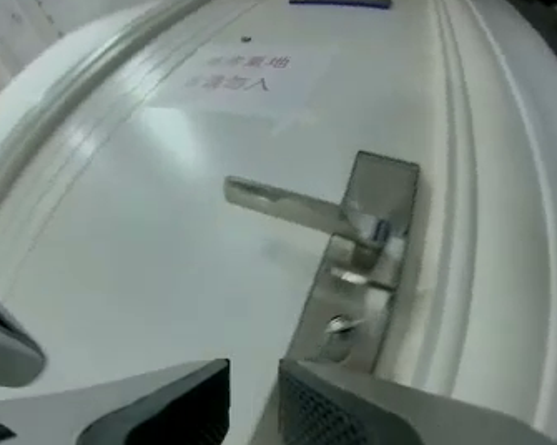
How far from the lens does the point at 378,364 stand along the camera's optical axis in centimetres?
16.0

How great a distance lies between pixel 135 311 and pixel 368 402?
221 millimetres

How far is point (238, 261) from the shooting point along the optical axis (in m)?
0.226

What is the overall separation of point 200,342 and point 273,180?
17.9 centimetres

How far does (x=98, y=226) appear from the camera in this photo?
0.269 metres

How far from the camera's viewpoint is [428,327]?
0.151 meters

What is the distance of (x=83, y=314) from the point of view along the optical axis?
0.210 metres

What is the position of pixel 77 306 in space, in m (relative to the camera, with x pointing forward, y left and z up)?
(0.216, 0.220, -0.091)

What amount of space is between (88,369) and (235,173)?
0.261m

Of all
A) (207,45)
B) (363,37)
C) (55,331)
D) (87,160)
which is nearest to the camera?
(55,331)

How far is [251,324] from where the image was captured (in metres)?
0.194

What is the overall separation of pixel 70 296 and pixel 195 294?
16.2 cm

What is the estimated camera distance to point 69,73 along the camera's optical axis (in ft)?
1.702

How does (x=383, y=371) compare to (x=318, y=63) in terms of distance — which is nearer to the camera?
(x=383, y=371)

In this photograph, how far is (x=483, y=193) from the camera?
0.191 m

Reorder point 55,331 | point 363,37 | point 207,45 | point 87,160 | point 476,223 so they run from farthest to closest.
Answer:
point 207,45, point 363,37, point 87,160, point 55,331, point 476,223

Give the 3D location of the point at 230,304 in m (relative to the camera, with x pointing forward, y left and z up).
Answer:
(0.205, 0.041, -0.071)

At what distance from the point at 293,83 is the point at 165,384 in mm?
411

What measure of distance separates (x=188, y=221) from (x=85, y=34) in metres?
1.367

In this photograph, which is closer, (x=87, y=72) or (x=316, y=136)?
(x=316, y=136)

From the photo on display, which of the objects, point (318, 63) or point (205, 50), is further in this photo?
point (205, 50)

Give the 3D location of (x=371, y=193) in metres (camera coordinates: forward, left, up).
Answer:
(0.240, -0.091, 0.029)

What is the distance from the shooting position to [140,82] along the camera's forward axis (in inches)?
18.53
